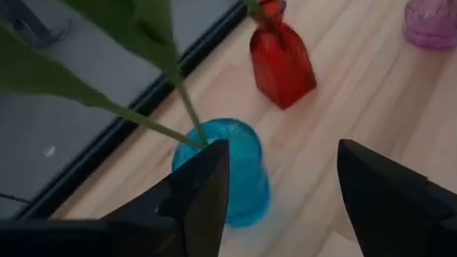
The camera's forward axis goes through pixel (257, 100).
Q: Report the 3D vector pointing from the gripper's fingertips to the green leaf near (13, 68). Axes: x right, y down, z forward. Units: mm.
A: (-94, -30, 1)
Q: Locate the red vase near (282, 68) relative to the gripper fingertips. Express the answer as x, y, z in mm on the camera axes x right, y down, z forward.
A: (15, -51, 217)
